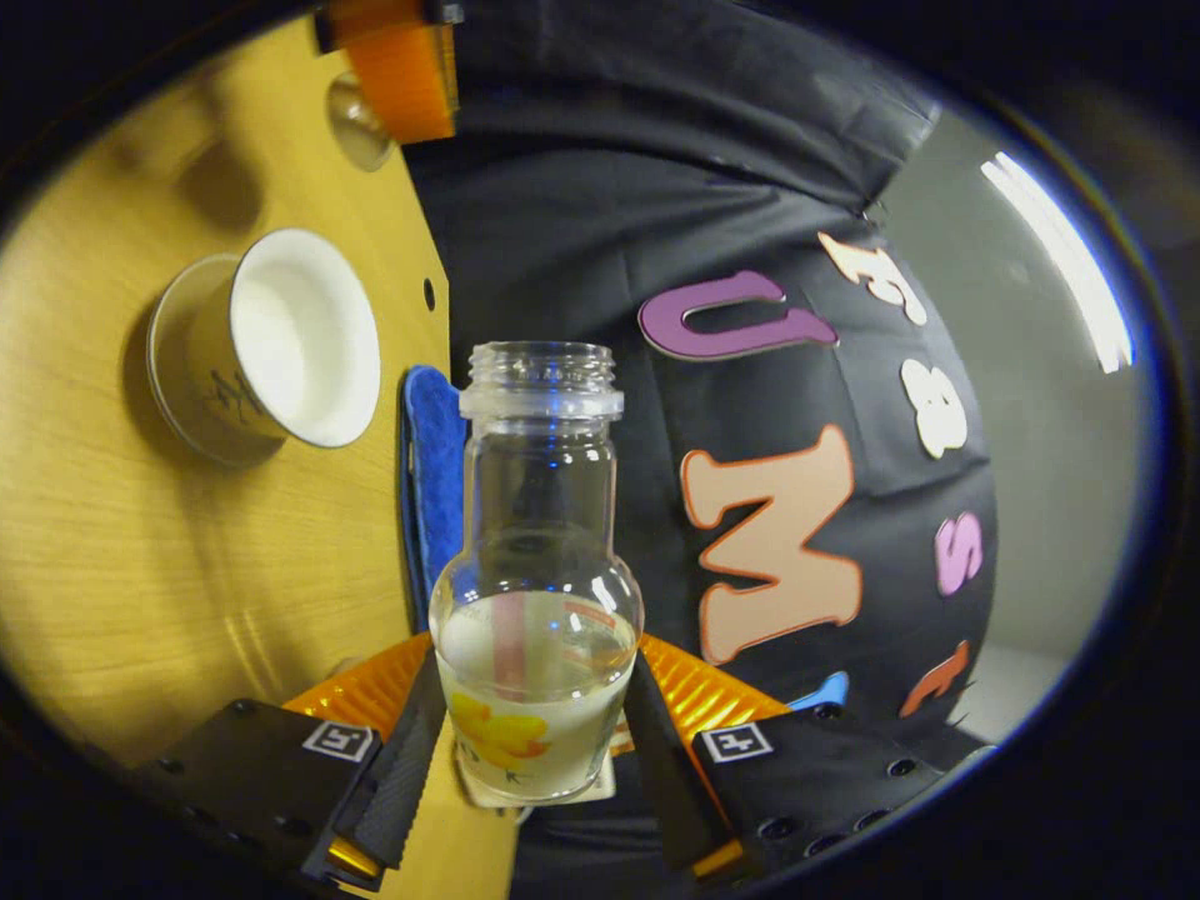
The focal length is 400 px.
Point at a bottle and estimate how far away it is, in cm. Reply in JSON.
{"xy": [534, 595], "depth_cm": 9.3}
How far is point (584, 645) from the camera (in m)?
0.092
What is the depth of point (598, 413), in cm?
9.1
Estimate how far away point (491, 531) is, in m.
0.098
